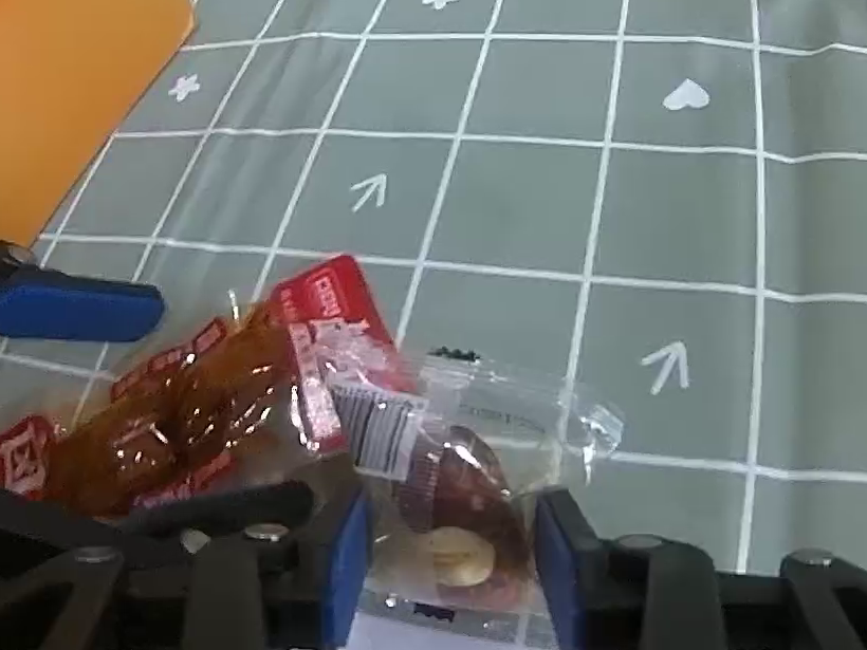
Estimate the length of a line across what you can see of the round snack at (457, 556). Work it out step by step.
Actual size ≈ 1.1 cm
Edges: (430, 556), (496, 556)
Apparent size = 496 - 430 = 66 px
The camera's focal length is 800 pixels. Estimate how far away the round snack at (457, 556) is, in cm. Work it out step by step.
Depth = focal length · actual size / apparent size = 800 · 1.1 / 66 = 13.3 cm
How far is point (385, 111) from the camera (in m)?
0.262
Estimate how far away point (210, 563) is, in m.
0.085
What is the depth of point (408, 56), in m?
0.274
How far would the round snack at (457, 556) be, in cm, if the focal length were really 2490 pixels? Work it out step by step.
Depth = focal length · actual size / apparent size = 2490 · 1.1 / 66 = 41.5 cm
